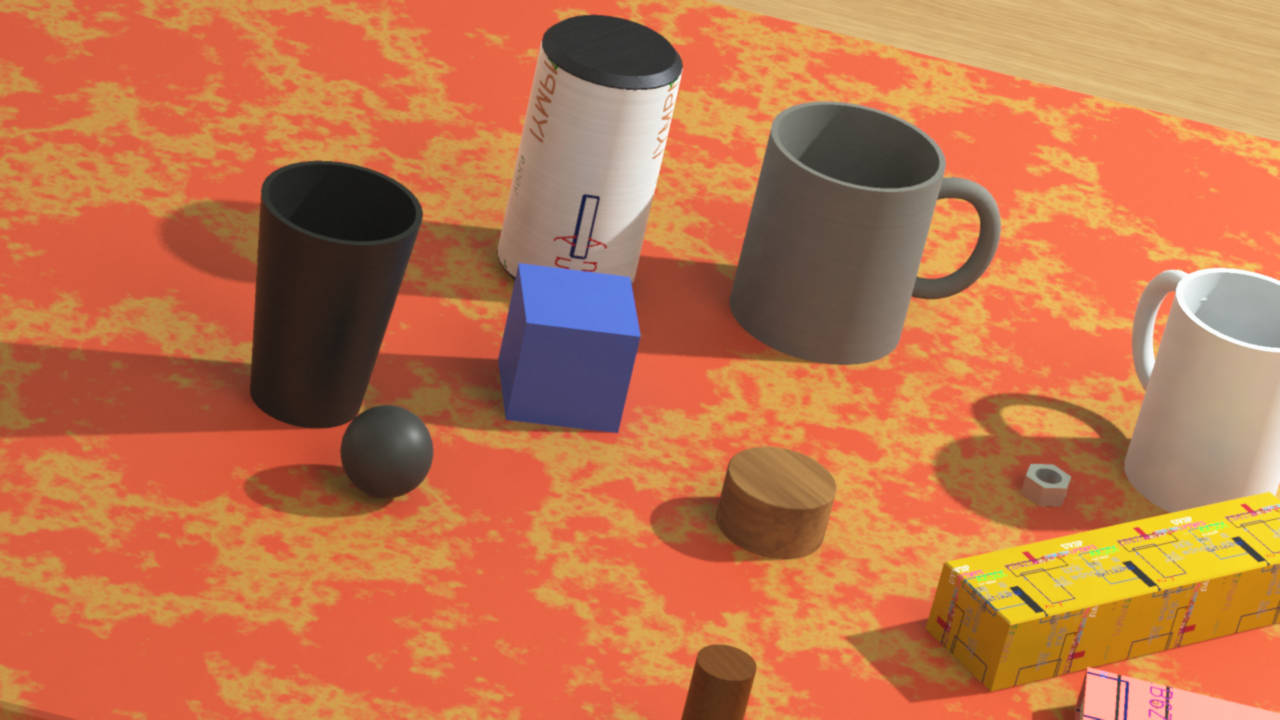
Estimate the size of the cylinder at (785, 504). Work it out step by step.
Actual size ≈ 4.8 cm
Edge pixels: (722, 489), (829, 516)
Apparent size = √((829 - 722)² + (516 - 489)²) = 110 px
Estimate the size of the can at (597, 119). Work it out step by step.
Actual size ≈ 11.8 cm
Edge pixels: (567, 268), (619, 18)
Apparent size = √((619 - 567)² + (268 - 18)²) = 255 px
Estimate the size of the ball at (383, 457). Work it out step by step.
Actual size ≈ 3.9 cm
Edge pixels: (366, 492), (407, 410)
Apparent size = √((407 - 366)² + (492 - 410)²) = 92 px
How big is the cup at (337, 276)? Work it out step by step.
Actual size ≈ 11.5 cm
Edge pixels: (328, 427), (344, 163)
Apparent size = √((344 - 328)² + (427 - 163)²) = 264 px
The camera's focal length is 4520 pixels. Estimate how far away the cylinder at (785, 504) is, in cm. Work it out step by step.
Distance from the camera = focal length · actual size / apparent size = 4520 · 4.8 / 110 = 197.2 cm
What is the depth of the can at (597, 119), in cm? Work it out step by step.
Distance from the camera = focal length · actual size / apparent size = 4520 · 11.8 / 255 = 209.2 cm
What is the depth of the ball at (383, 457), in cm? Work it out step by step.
Distance from the camera = focal length · actual size / apparent size = 4520 · 3.9 / 92 = 191.6 cm
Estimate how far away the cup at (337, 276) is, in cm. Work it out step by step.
Distance from the camera = focal length · actual size / apparent size = 4520 · 11.5 / 264 = 196.9 cm
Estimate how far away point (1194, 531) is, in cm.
197.8
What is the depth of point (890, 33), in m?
4.044
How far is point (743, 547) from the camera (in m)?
1.960
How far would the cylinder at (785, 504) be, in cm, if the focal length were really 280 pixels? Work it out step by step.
Distance from the camera = focal length · actual size / apparent size = 280 · 4.8 / 110 = 12.2 cm
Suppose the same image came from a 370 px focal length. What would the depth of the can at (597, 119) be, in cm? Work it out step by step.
Distance from the camera = focal length · actual size / apparent size = 370 · 11.8 / 255 = 17.1 cm
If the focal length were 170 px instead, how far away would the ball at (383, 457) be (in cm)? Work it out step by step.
Distance from the camera = focal length · actual size / apparent size = 170 · 3.9 / 92 = 7.2 cm
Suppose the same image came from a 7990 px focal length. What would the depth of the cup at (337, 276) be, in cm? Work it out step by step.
Distance from the camera = focal length · actual size / apparent size = 7990 · 11.5 / 264 = 348.0 cm
